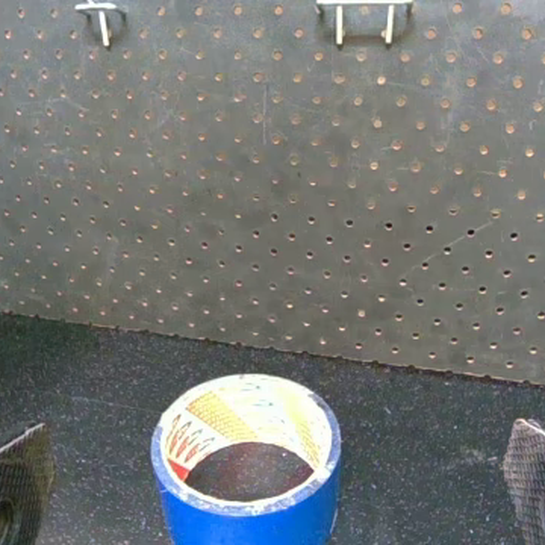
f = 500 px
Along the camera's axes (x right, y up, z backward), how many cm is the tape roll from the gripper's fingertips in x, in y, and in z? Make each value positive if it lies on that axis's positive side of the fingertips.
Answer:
(-2.2, -4.4, -17.8)
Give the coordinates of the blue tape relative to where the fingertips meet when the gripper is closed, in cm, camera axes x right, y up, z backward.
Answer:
(0.4, -7.3, -11.0)
